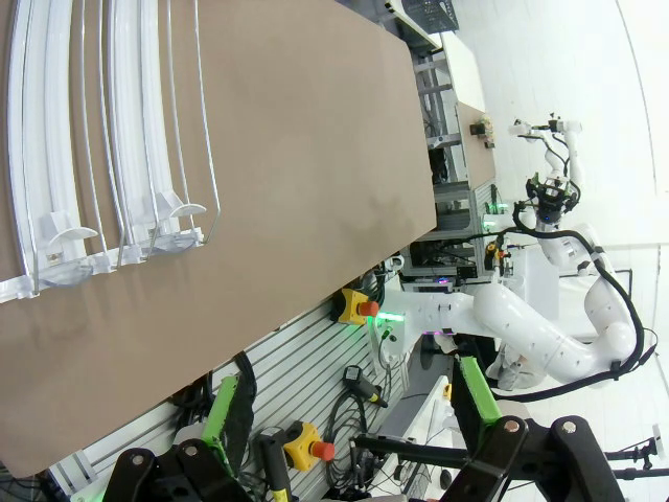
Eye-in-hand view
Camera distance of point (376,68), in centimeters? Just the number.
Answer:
84.8
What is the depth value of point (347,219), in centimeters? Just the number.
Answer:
71.3
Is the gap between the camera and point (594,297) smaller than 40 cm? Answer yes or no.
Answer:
no
